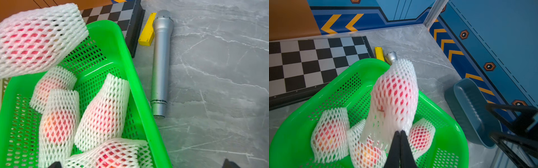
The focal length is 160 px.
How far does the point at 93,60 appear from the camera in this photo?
1.288ft

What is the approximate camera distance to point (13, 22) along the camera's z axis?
0.610 ft

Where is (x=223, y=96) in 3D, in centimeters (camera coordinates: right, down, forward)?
(15.5, 2.0, 27.4)

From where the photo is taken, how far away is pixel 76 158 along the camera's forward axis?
270 millimetres

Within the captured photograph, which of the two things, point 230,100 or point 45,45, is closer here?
point 45,45

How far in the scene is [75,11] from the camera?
20.1cm

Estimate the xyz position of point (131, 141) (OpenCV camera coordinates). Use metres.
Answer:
(-0.004, 0.082, 0.254)

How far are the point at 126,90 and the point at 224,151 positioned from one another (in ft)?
0.57

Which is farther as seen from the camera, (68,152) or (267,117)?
(68,152)

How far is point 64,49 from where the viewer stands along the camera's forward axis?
199 millimetres

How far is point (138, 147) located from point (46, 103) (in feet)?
0.72

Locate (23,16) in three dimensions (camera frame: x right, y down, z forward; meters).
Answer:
(-0.126, -0.072, 0.189)

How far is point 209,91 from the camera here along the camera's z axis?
0.945 ft

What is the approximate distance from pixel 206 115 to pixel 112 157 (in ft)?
0.54

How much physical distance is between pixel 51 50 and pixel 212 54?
284 mm

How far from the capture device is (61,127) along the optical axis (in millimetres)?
300

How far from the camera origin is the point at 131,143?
0.25 metres

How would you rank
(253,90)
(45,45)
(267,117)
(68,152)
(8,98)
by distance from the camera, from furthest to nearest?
(8,98)
(68,152)
(253,90)
(267,117)
(45,45)

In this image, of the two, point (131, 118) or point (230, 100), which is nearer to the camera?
point (230, 100)

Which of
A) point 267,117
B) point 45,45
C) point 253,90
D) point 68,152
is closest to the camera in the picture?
point 45,45

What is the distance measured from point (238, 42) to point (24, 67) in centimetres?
35.8

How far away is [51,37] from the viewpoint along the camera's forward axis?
19.0 cm

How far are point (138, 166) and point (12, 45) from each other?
202mm
